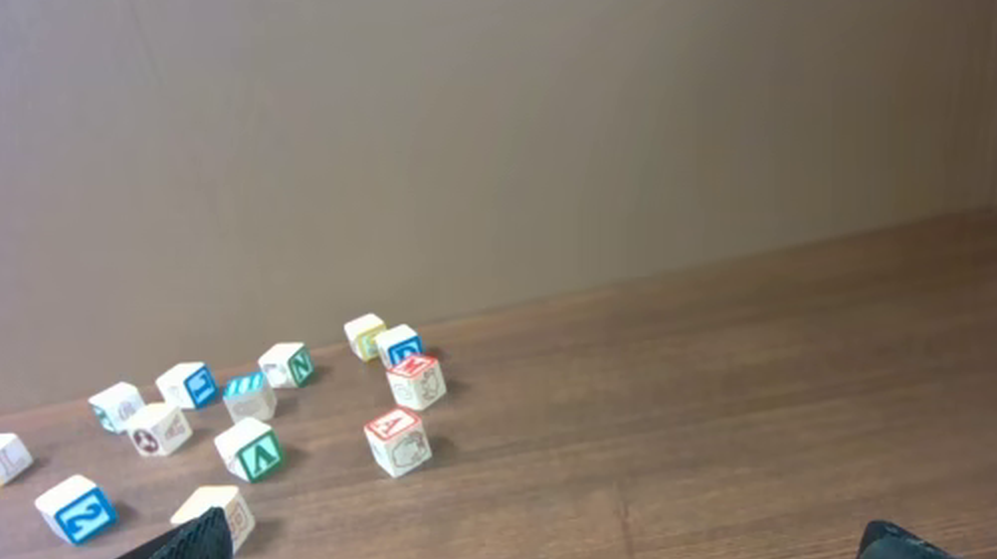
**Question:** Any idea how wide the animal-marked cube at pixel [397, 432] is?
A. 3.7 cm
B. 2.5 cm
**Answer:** A. 3.7 cm

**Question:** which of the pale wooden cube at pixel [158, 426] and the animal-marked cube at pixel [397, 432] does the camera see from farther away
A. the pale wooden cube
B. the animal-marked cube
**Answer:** A. the pale wooden cube

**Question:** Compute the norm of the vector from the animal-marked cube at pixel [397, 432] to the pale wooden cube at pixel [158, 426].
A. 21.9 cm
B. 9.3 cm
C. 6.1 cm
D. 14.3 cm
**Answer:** A. 21.9 cm

